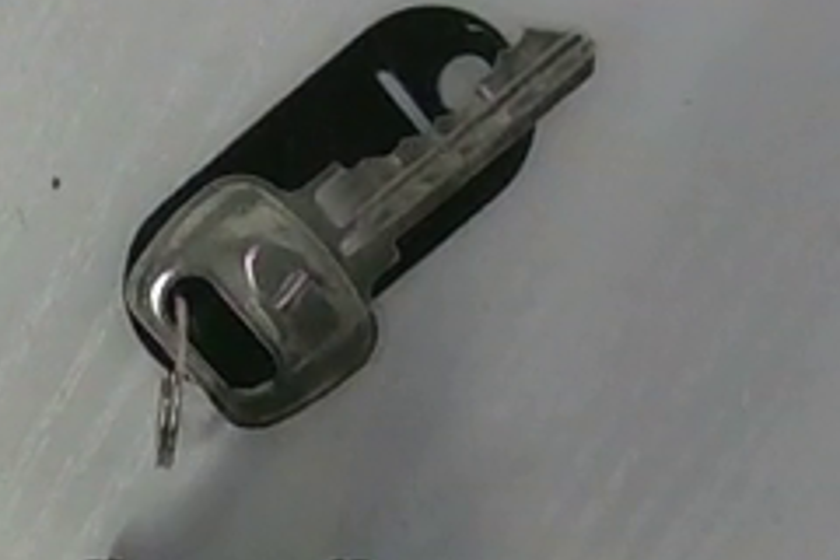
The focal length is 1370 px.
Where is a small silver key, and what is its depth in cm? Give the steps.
Position in the image: (288, 260)
Edges: (179, 367), (561, 32)
Size in the image = √((561 - 179)² + (367 - 32)²) = 508 px
Actual size ≈ 5.2 cm
Depth = focal length · actual size / size in the image = 1370 · 5.2 / 508 = 14.0 cm
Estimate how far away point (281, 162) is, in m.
0.140
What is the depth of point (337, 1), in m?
0.138
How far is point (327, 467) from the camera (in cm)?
14.9
